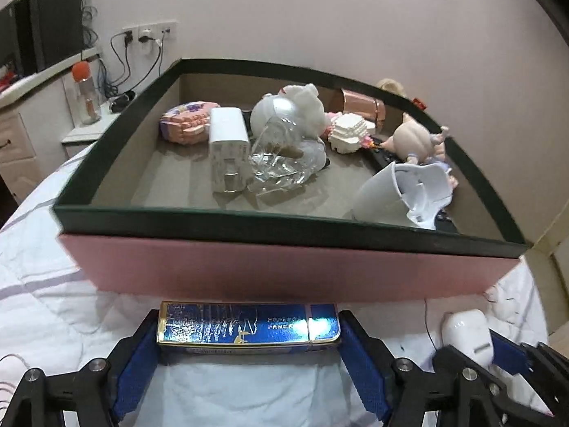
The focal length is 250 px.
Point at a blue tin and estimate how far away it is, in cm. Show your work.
Pixel: (249, 325)
Endpoints: (248, 352), (249, 303)
Size in the image = √((249 − 248)² + (352 − 303)²) = 49 px
Real size ≈ 2.0 cm
Distance = focal length × real size ÷ size in the image = 250 × 2.0 ÷ 49 = 10.2 cm
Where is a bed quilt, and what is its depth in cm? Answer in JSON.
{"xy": [50, 304], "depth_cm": 10.4}
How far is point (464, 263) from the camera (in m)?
0.097
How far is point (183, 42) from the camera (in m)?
0.737
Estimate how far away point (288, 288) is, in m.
0.108
